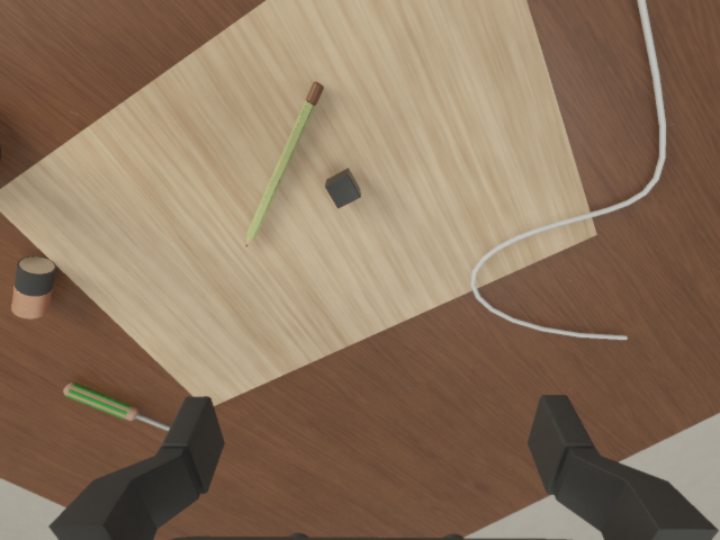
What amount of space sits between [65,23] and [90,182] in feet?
0.360

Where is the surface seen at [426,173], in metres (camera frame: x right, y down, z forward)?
(0.053, -0.076, 0.319)

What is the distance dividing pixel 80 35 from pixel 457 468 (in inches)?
21.82

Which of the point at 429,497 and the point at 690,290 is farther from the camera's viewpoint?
the point at 429,497

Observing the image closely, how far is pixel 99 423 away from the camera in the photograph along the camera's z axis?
455 millimetres

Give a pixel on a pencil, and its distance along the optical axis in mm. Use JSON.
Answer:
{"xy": [285, 160], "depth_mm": 306}

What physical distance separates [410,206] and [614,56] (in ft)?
0.573

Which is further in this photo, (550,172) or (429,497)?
(429,497)

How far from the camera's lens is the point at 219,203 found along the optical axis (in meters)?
0.330

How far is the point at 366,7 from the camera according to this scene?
266 millimetres

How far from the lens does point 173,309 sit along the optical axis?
38.0cm

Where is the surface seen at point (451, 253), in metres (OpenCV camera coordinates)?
(0.080, -0.014, 0.353)

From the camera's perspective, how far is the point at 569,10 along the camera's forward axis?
26.9cm

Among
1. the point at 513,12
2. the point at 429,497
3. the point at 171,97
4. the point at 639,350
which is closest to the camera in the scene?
the point at 513,12

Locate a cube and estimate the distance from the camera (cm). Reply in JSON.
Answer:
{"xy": [343, 188], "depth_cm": 30.4}

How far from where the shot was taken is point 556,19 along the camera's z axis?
27.2 centimetres

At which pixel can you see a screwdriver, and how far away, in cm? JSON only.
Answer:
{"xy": [108, 404], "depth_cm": 42.5}

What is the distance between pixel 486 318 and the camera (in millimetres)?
389

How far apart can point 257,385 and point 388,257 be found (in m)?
0.201

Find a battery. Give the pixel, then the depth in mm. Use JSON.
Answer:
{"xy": [33, 287], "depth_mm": 338}

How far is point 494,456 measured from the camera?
1.595 ft
